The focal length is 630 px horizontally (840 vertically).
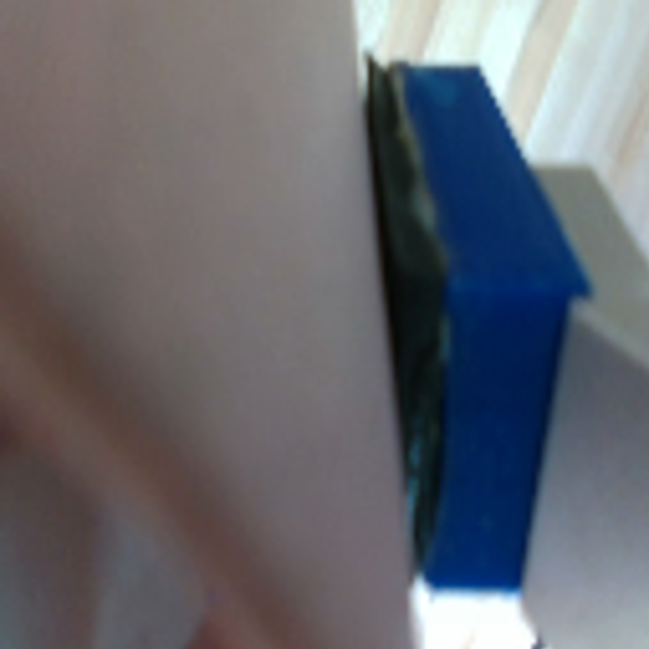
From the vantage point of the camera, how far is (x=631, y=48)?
48.7 cm

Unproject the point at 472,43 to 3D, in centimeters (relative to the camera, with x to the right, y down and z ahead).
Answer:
(10.7, -15.2, 45.8)

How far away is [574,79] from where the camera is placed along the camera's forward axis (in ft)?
1.585

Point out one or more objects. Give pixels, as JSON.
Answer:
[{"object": "pink cup", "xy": [181, 309]}]

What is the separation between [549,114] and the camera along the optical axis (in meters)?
0.486

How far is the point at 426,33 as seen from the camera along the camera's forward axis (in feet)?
1.474

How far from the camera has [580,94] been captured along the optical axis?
487mm

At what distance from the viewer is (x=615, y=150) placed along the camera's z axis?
1.661 feet

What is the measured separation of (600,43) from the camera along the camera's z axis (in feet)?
1.577

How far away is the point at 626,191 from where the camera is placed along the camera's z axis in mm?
517
